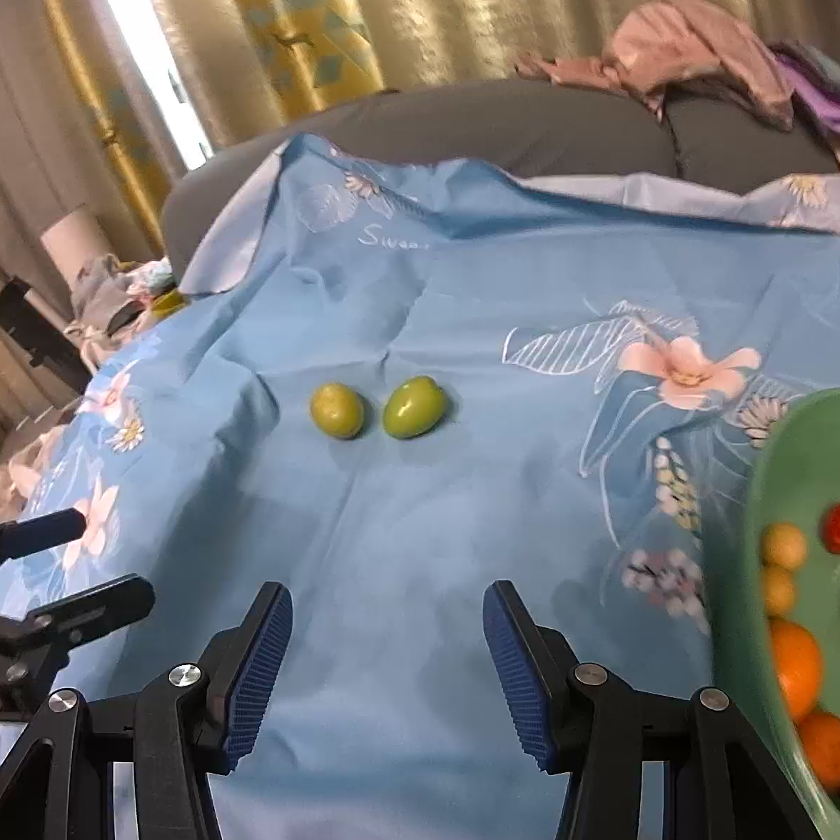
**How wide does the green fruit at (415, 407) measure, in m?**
0.043 metres

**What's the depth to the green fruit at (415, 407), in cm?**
27.0 centimetres

